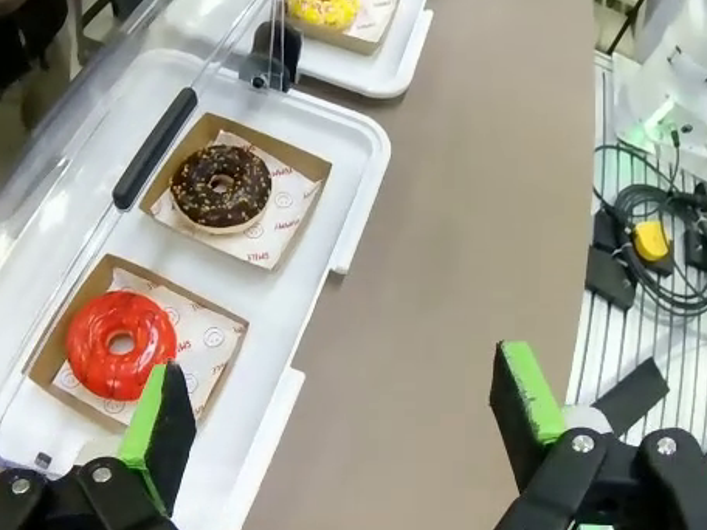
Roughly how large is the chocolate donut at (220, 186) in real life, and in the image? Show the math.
Actual size ≈ 8.9 cm
Opposite edges: (193, 224), (250, 152)
Apparent size = sqrt((250 - 193)^2 + (224 - 152)^2) = 92 px
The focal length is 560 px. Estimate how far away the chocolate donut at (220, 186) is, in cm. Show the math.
Depth = focal length * actual size / apparent size = 560 * 8.9 / 92 = 54.2 cm
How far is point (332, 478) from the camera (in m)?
0.422
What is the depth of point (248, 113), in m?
0.597
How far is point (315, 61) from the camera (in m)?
0.639
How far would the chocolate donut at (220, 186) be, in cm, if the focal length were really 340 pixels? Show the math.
Depth = focal length * actual size / apparent size = 340 * 8.9 / 92 = 32.9 cm
